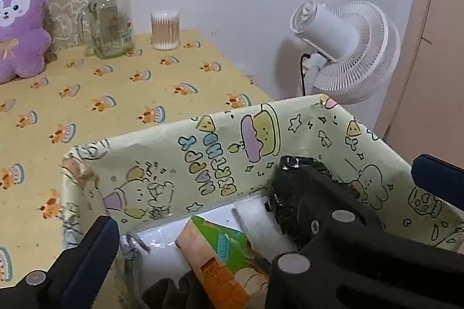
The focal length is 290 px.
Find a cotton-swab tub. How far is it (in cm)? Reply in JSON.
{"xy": [165, 30], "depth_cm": 51.2}
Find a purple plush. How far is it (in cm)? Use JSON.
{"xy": [18, 22], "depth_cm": 39.3}
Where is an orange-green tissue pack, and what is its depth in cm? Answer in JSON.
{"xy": [219, 267], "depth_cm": 13.9}
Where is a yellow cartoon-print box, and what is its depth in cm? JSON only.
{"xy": [174, 153], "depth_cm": 17.6}
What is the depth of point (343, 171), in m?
0.198
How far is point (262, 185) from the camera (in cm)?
22.9
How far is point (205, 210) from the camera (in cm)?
21.7
